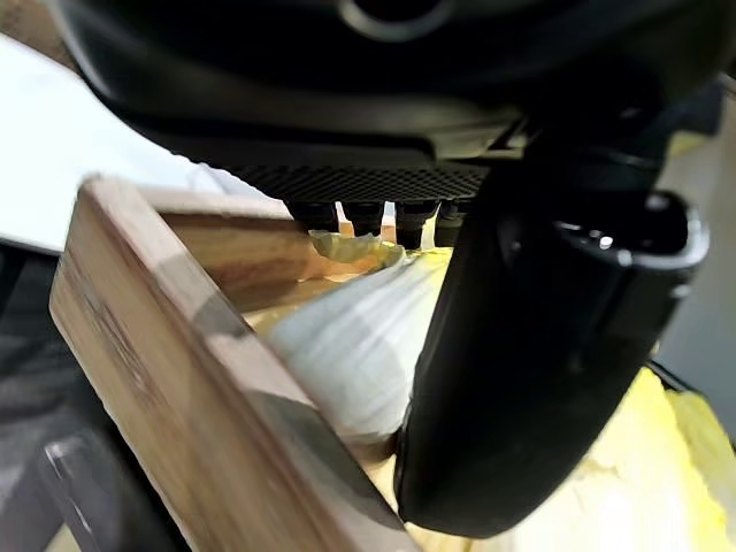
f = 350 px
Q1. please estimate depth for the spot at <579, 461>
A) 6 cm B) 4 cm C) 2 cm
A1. A) 6 cm

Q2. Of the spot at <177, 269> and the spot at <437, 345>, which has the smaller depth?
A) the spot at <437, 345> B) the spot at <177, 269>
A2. A) the spot at <437, 345>

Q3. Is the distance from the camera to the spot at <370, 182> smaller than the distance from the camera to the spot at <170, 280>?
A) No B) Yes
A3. B) Yes

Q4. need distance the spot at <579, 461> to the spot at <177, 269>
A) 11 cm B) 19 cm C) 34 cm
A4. A) 11 cm

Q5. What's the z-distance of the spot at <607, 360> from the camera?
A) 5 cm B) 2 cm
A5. A) 5 cm

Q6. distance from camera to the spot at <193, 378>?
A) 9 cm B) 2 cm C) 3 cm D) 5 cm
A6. A) 9 cm

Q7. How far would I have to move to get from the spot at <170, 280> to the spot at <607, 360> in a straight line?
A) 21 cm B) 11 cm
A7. B) 11 cm

